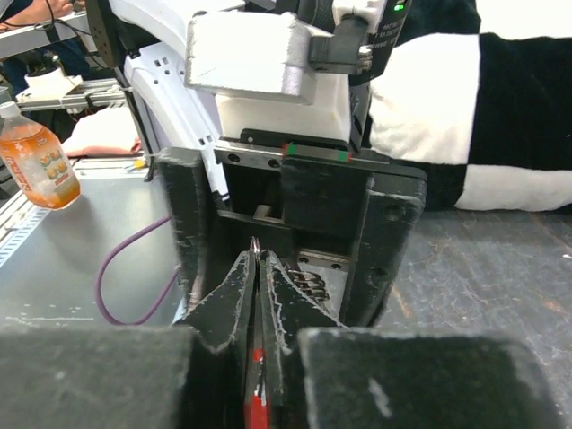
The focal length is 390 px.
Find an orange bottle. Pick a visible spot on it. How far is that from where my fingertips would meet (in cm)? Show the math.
Where the fingertips would meet: at (257, 258), depth: about 15.0 cm
Orange bottle: at (39, 160), depth: about 67.7 cm
Ahead = object depth - fingertip depth = 67.7 - 15.0 = 52.7 cm
Right of the fingertips: about -38.8 cm
Down from the fingertips: about -11.3 cm
Total distance = sqrt(ahead^2 + right^2 + down^2) = sqrt(52.7^2 + (-38.8)^2 + (-11.3)^2) = 66.4 cm
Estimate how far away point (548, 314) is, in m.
0.447
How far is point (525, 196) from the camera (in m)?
0.513
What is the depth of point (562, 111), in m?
0.447
